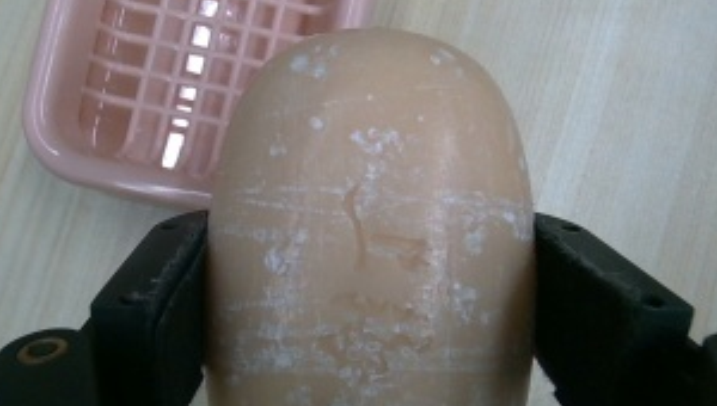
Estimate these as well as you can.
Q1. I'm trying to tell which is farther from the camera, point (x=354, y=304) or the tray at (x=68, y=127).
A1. The tray at (x=68, y=127).

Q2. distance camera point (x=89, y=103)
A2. 147 mm.

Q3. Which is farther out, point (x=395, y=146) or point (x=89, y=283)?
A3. Point (x=89, y=283).

